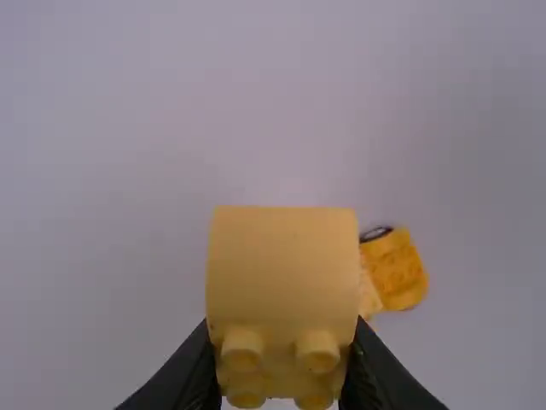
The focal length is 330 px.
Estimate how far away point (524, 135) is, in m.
0.300
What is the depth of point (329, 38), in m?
0.287
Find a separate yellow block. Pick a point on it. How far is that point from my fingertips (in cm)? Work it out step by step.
Where the fingertips would meet: at (282, 329), depth ≈ 9.5 cm
Separate yellow block: at (285, 271), depth ≈ 7.0 cm
Ahead = object depth - fingertip depth = 7.0 - 9.5 = -2.5 cm
Right of the fingertips ≈ 0.1 cm
Down from the fingertips ≈ -2.1 cm
Straight-line distance = √(ahead² + right² + down²) = √((-2.5)² + 0.1² + (-2.1)²) = 3.3 cm
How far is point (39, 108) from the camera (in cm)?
25.7
